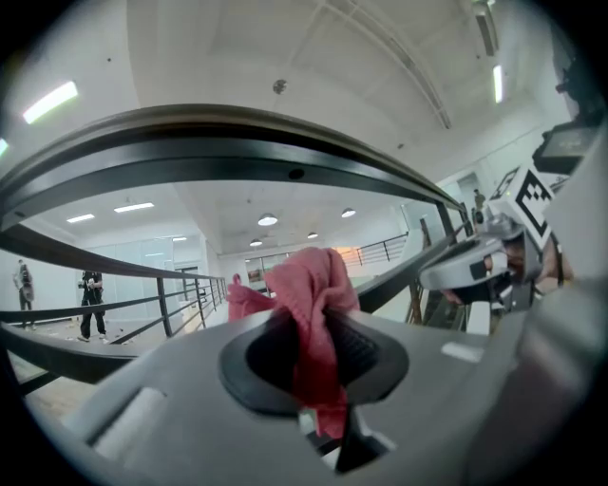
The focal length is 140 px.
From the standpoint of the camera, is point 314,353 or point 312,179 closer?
point 314,353

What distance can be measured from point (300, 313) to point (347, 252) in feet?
22.453

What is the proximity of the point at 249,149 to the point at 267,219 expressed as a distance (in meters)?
3.505

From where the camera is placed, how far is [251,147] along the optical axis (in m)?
0.117

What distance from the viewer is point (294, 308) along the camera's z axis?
0.325 ft

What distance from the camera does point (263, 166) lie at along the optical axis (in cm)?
13.4

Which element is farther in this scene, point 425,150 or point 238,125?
point 425,150

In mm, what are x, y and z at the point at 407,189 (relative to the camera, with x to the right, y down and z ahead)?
(234, -108, 280)

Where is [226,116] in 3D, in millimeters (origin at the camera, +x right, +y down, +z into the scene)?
(-75, -115, 102)

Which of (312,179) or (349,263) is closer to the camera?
(312,179)

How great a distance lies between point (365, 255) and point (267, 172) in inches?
247.84

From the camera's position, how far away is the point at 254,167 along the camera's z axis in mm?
132

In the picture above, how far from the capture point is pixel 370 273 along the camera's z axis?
5553 mm

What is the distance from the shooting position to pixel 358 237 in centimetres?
617.3

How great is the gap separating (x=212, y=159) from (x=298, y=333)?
0.539 feet

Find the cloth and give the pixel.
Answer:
(313,308)

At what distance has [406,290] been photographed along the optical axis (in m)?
2.631

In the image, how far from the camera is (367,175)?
20.0 centimetres

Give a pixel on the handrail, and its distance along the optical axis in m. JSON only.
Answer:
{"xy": [237, 153], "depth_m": 0.113}
